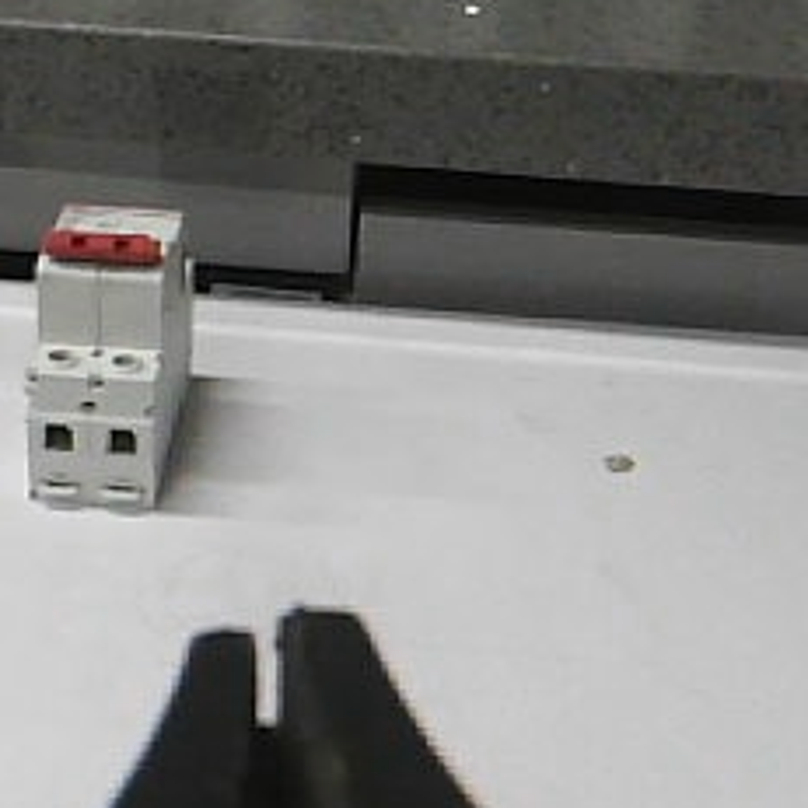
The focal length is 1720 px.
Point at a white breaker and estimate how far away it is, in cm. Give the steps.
Pixel: (110, 379)
Edges: (102, 504), (118, 211)
Apparent size = √((118 - 102)² + (504 - 211)²) = 293 px
Actual size ≈ 8.2 cm
Depth = focal length · actual size / apparent size = 1720 · 8.2 / 293 = 48.1 cm
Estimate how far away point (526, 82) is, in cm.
54.0
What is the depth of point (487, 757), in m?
0.394
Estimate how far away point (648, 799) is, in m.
0.383
